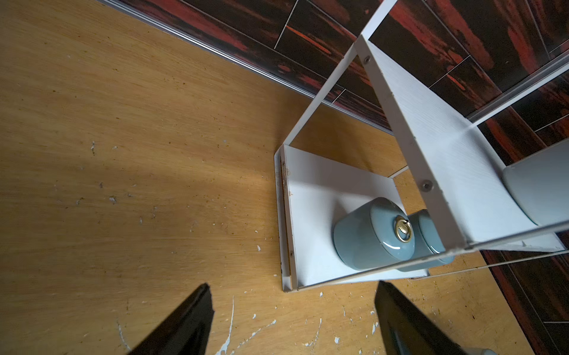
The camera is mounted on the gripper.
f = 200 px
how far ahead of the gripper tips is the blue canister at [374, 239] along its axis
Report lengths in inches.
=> around 4.3 in
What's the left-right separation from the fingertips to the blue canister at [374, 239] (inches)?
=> right 3.7 in
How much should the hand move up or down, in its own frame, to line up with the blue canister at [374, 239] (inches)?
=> down 2.7 in
